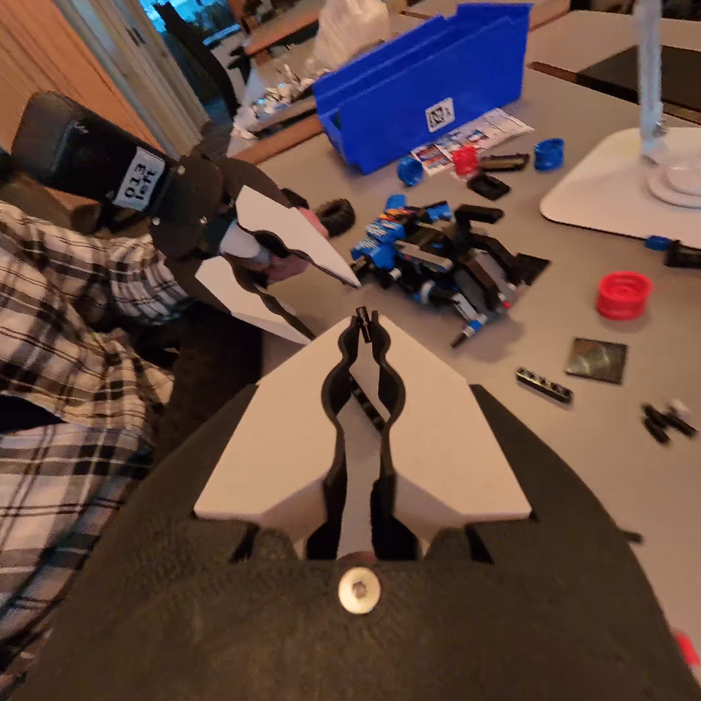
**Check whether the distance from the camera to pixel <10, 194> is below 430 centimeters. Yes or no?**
Yes

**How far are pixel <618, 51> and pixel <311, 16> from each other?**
1.545 meters

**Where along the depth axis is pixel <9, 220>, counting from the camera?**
0.377 meters

